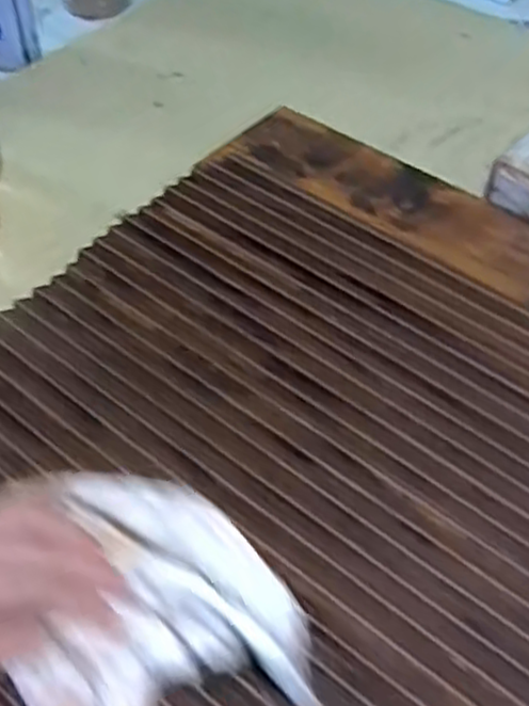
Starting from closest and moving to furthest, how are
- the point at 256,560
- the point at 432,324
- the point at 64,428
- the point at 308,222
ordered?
the point at 256,560
the point at 64,428
the point at 432,324
the point at 308,222

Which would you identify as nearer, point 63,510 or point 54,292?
point 63,510

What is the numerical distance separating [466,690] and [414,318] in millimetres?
278

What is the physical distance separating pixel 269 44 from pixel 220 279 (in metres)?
0.45

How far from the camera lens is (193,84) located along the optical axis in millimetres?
938

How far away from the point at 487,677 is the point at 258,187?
442 millimetres

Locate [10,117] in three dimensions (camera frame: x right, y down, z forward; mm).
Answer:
(-289, -267, 893)

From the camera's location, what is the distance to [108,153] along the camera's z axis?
880 millimetres

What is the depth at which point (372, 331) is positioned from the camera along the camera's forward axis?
617mm

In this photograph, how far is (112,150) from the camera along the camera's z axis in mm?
880

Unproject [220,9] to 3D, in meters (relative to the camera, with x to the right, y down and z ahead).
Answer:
(-0.055, -0.426, 0.985)

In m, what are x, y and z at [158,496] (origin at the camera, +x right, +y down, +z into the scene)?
(-0.063, 0.084, 0.475)

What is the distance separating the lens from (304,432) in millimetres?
551

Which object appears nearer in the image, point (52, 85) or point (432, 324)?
point (432, 324)

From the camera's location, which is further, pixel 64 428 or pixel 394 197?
pixel 394 197

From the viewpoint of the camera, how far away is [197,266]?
2.149ft

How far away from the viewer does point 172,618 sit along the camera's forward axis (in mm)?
439

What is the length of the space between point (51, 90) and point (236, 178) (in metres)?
0.33

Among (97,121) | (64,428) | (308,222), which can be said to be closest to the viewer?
(64,428)

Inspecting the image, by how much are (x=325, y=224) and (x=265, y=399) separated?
0.664 feet

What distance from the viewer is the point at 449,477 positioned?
1.750 ft

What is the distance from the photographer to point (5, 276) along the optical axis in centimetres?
70.4

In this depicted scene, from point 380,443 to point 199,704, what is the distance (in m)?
0.21
